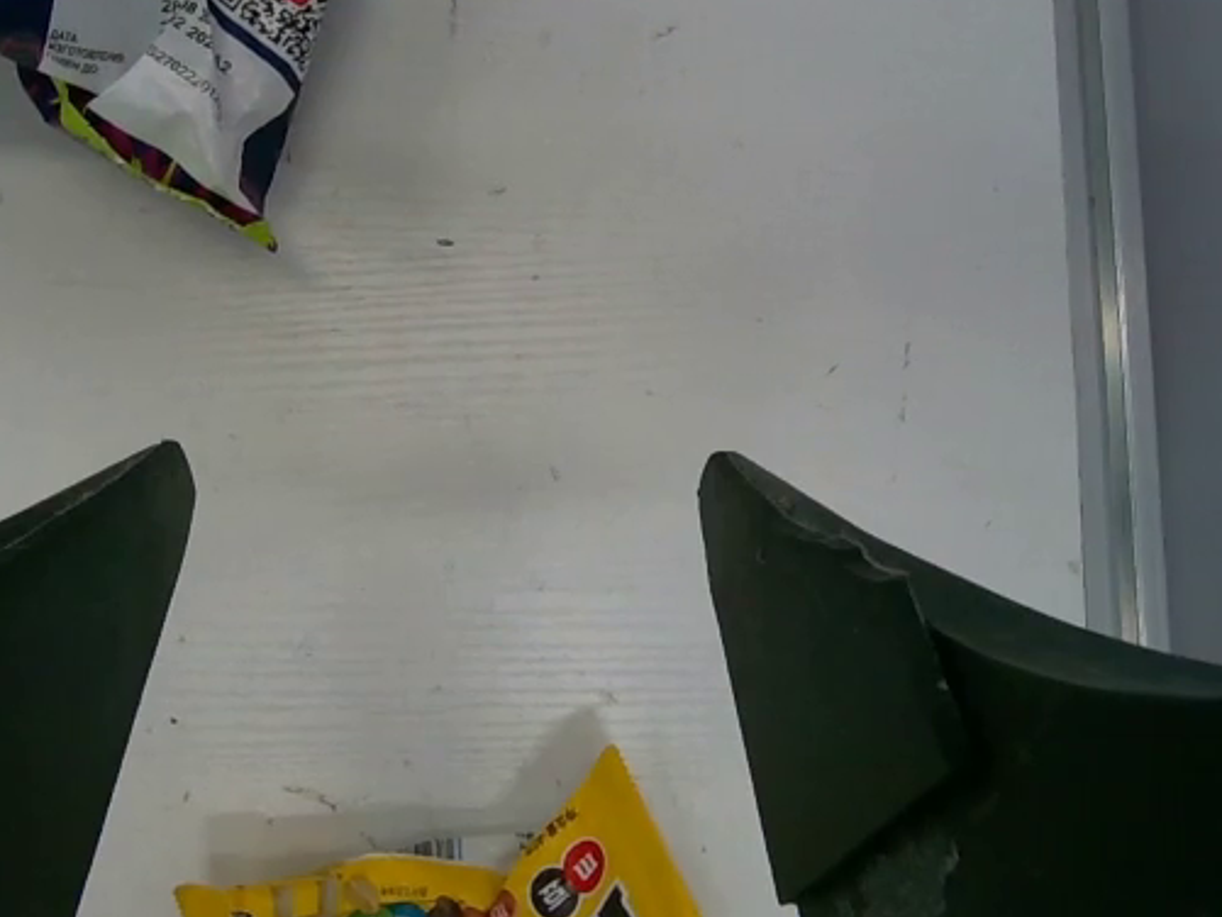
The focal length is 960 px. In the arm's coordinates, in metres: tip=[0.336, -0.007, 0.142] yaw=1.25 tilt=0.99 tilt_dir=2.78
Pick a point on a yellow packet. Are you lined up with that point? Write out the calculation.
Yellow packet: pixel (371, 896)
Spot straight below the gripper: (436, 468)
Error right in the picture ≈ -0.015 m
Error up in the picture ≈ -0.110 m
Picture right, in the arm's axes = (cos(yaw), sin(yaw)) = (cos(1.25), sin(1.25)) = (0.315, 0.949)
Picture up, in the arm's axes = (-sin(yaw), cos(yaw)) = (-0.949, 0.315)
Move = error right · picture right + error up · picture up = -0.015 · (0.315, 0.949) + (-0.110) · (-0.949, 0.315) = (0.100, -0.049) m
Target = tip + move = (0.336, -0.007) + (0.100, -0.049) = (0.436, -0.056) m
Distance to move = √(0.100² + (-0.049)²) = 0.111 m
Lined up (within 0.02 m)? 0.111 ≥ 0.02, so no
